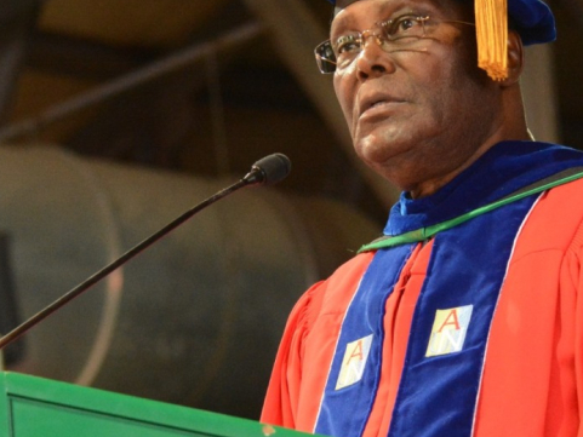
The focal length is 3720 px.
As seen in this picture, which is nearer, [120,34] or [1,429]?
[1,429]

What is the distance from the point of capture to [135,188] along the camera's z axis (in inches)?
517

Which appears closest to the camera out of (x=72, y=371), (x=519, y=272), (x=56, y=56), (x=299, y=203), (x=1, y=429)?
(x=1, y=429)

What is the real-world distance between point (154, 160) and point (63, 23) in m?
1.43

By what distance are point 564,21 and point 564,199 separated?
49.0 ft

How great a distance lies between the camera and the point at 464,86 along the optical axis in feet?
13.7

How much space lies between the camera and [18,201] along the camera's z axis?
12.2 meters

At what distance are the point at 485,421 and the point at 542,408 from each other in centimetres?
8

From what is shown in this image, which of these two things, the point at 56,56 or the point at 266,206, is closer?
the point at 266,206

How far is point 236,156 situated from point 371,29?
15196 millimetres

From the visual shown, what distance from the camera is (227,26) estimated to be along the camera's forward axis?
17131mm

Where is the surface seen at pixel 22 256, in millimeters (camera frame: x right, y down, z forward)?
(-862, 120, 11918)

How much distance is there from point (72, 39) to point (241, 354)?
4.63 meters

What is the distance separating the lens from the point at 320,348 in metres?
4.27

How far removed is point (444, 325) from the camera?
384 cm

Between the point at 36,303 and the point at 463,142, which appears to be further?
the point at 36,303

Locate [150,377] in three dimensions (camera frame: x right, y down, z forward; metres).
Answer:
(-0.46, 0.52, 12.29)

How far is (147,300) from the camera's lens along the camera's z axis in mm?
12239

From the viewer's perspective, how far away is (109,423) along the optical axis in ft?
8.13

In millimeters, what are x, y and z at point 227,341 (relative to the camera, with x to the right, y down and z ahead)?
(-217, 418, 12575)

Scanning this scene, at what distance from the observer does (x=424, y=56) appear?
4166 mm

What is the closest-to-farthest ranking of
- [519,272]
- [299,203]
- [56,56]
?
[519,272]
[299,203]
[56,56]

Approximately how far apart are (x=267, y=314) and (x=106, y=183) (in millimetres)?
723
